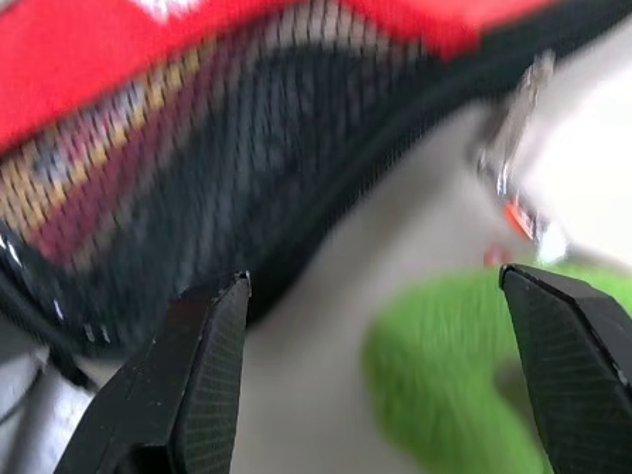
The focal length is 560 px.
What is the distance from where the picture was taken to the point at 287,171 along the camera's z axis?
0.133 meters

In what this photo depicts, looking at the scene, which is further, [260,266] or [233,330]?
[260,266]

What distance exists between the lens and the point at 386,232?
146mm

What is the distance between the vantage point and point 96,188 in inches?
5.25

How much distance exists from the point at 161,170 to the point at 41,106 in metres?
0.038

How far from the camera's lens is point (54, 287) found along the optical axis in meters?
0.127

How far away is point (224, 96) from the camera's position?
13.7 centimetres

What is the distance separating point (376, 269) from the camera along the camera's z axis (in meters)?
0.143

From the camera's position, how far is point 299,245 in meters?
0.128

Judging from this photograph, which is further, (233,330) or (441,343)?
(441,343)

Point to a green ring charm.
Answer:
(453, 374)

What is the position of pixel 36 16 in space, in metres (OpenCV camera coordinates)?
(-0.078, -0.062, 0.155)

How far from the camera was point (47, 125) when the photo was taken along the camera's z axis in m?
0.139

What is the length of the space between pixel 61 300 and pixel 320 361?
0.062 meters

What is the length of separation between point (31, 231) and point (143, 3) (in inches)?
2.61

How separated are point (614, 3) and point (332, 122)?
0.277 feet

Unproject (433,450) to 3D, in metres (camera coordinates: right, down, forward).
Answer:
(0.026, 0.047, 0.122)
